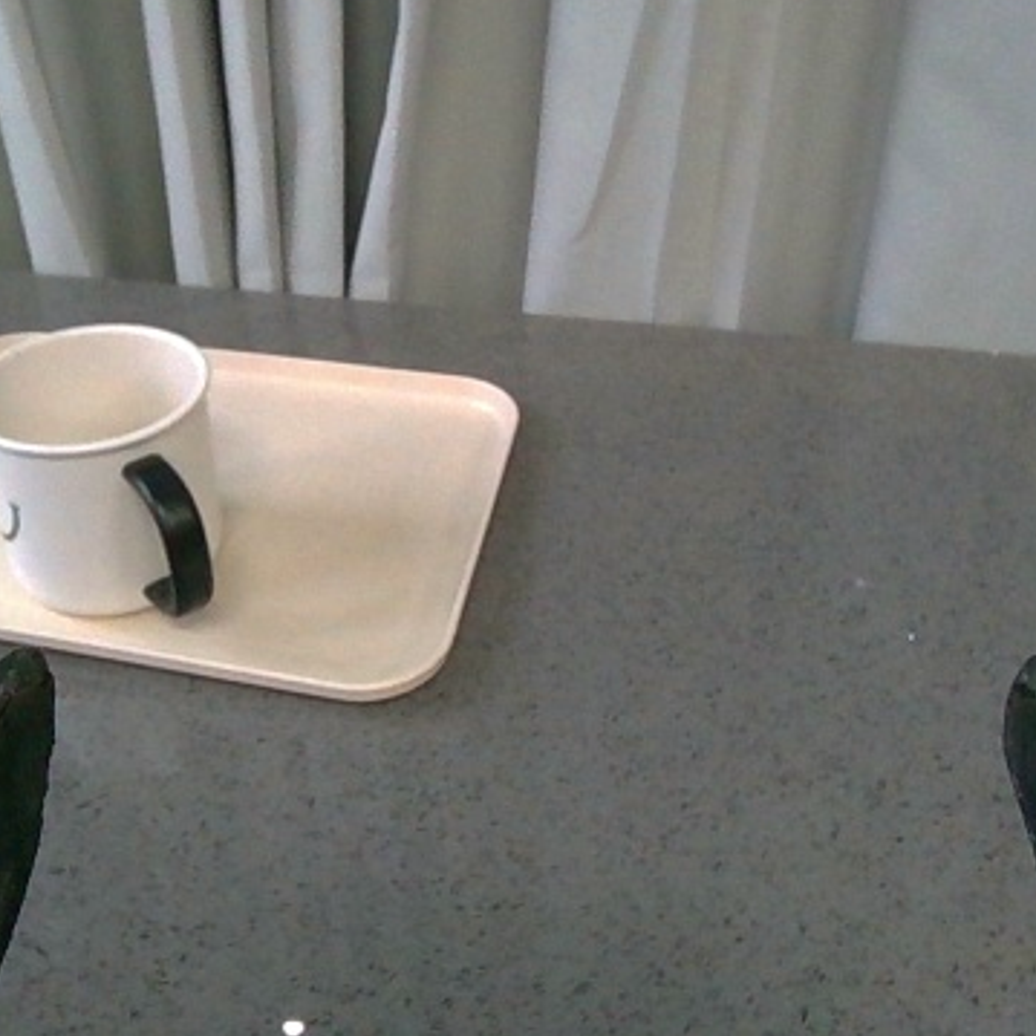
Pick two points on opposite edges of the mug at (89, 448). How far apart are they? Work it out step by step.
Physical span: about 12.0 cm
Opposite edges: (80, 329), (103, 614)
Span in pixels = sqrt((103 - 80)^2 + (614 - 329)^2) = 286 px
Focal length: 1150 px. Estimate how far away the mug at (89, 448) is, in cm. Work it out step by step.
Depth = focal length * physical span / span in pixels = 1150 * 12.0 / 286 = 48.3 cm
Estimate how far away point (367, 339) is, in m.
0.678
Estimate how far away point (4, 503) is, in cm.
44.2
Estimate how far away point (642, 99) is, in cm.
58.2
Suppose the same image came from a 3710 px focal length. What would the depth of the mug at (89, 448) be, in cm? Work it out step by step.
Depth = focal length * physical span / span in pixels = 3710 * 12.0 / 286 = 155.7 cm
